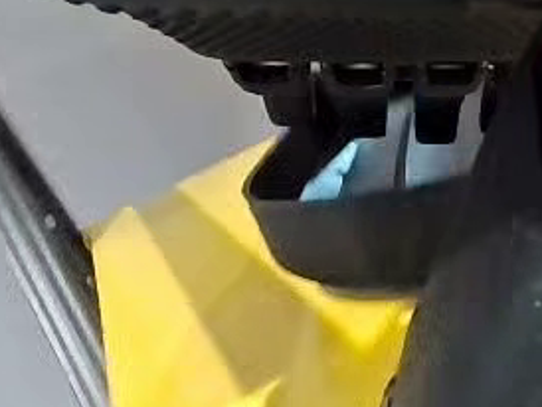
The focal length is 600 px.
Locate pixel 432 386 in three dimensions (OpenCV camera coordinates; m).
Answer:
(0.022, 0.025, 0.080)

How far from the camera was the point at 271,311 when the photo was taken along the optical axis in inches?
6.02

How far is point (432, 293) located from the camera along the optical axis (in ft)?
0.27

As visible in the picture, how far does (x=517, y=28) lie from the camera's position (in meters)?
0.07

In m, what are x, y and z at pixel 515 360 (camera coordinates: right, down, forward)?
(0.029, 0.019, 0.068)

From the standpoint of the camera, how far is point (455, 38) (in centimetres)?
7.4

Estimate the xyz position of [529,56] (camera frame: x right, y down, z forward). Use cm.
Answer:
(3.0, -1.7, 6.5)

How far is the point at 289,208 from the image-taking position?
6.11 inches

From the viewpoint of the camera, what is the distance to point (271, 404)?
13.9 cm

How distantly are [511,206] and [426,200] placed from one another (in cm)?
6.9

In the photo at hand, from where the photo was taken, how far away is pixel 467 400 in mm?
74

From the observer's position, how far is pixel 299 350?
0.15 m

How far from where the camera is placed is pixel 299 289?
14.8 centimetres
